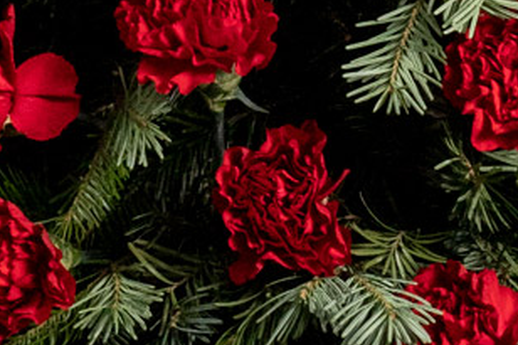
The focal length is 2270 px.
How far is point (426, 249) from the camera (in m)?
0.827
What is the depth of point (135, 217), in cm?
84.9
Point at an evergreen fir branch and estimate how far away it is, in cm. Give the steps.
Pixel: (115, 162)
Edge pixels: (63, 243), (157, 93)
Size in the image = √((157 - 63)² + (243 - 93)²) = 177 px
Actual size ≈ 6.4 cm
Depth = focal length × actual size / size in the image = 2270 × 6.4 / 177 = 82.1 cm
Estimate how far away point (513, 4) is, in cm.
79.3
